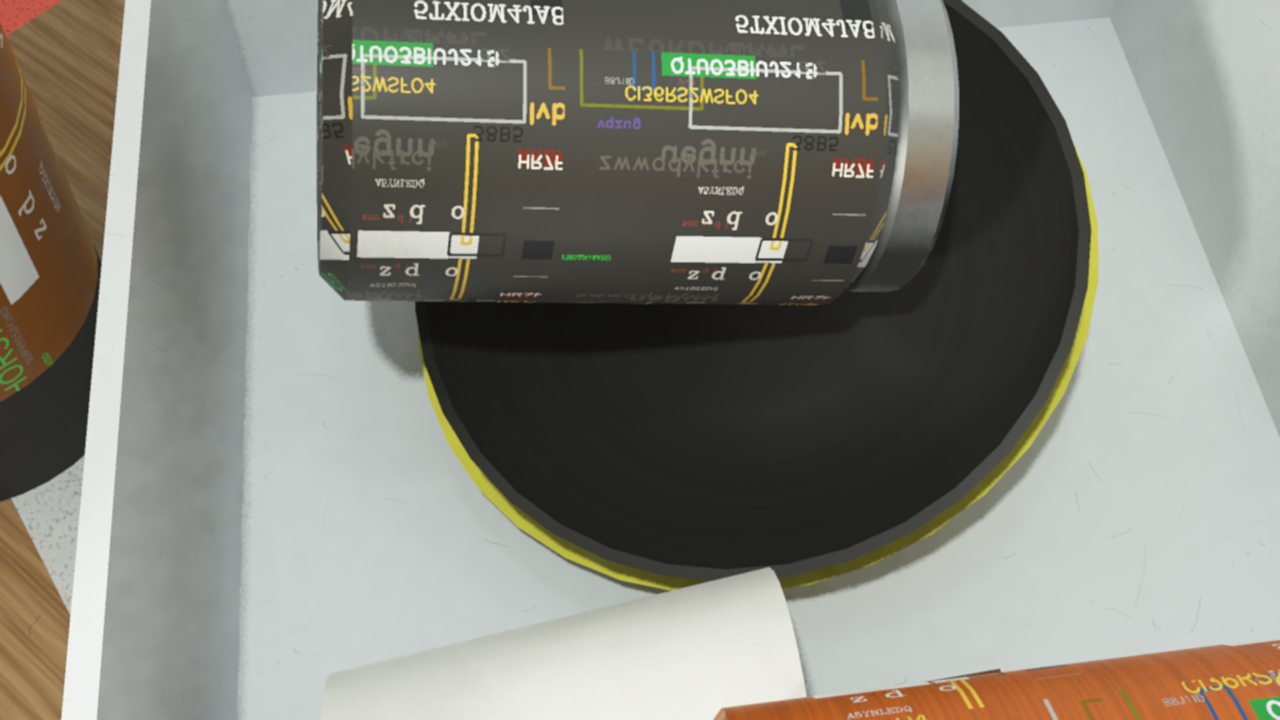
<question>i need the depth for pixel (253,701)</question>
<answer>17.1 inches.</answer>
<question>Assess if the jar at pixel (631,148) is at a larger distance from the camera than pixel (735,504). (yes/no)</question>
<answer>No.</answer>
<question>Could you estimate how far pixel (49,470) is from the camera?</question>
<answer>18.7 inches.</answer>
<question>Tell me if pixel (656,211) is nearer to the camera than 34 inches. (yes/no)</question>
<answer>Yes.</answer>
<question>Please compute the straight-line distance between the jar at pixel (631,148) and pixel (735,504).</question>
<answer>4.3 inches.</answer>
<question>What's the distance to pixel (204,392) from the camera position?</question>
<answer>17.0 inches.</answer>
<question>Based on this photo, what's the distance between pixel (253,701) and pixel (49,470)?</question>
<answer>3.7 inches.</answer>
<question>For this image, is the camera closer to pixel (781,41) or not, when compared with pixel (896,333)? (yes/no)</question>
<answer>Yes.</answer>
